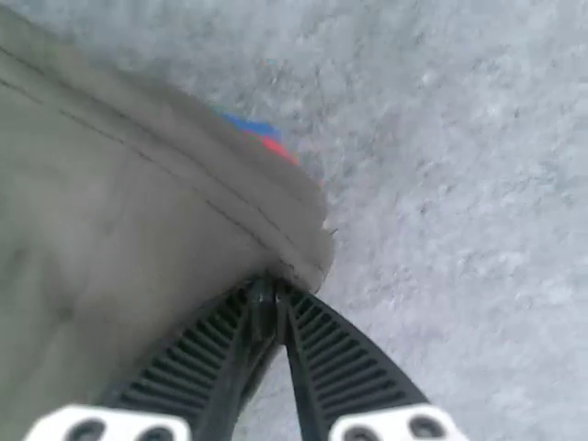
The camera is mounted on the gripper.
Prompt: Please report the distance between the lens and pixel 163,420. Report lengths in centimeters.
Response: 7.3cm

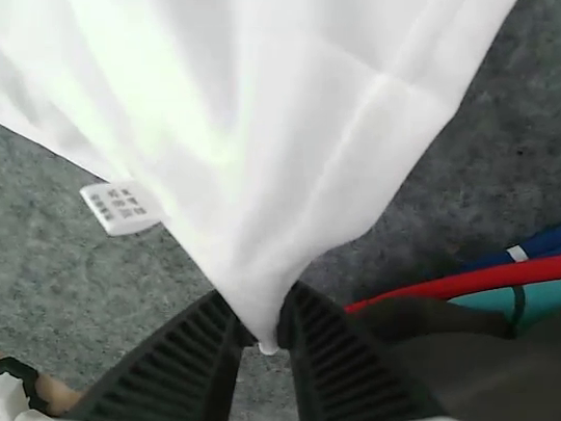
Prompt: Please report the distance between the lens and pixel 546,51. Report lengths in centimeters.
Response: 15.0cm

